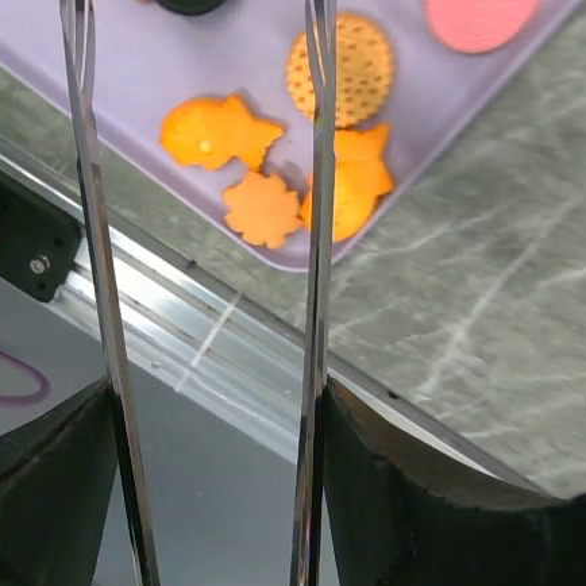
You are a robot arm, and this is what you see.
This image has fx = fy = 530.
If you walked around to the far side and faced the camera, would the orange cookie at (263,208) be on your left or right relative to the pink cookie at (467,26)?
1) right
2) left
1) right

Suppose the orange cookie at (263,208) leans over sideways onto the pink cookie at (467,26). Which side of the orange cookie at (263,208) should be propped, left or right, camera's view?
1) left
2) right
2) right

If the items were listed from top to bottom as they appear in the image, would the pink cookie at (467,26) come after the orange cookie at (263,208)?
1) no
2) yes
1) no

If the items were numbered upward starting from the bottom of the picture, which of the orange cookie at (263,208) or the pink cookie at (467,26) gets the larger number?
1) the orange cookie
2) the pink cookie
2) the pink cookie

